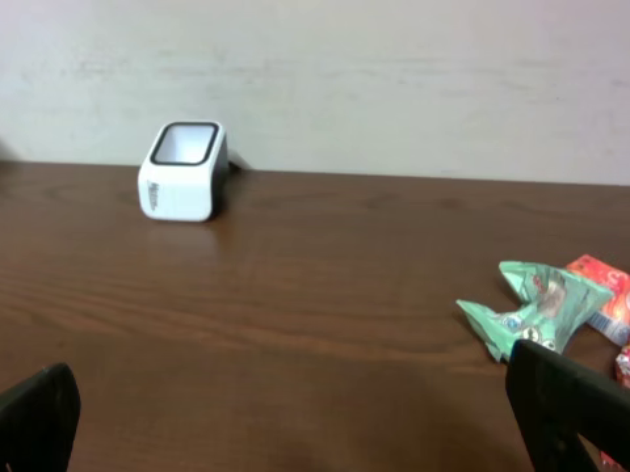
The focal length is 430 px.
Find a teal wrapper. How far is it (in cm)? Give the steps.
Location: (562, 296)
Edges: (500, 265), (567, 341)
Size in pixels = sqrt((567 - 500)^2 + (341 - 265)^2) = 101 px
Physical size: about 7.4 cm
Depth = focal length * physical size / size in pixels = 430 * 7.4 / 101 = 31.5 cm
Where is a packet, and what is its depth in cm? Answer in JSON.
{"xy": [612, 320], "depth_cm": 31.8}
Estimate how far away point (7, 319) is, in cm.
36.5
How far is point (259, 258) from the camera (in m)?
0.434
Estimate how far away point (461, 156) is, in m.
0.566
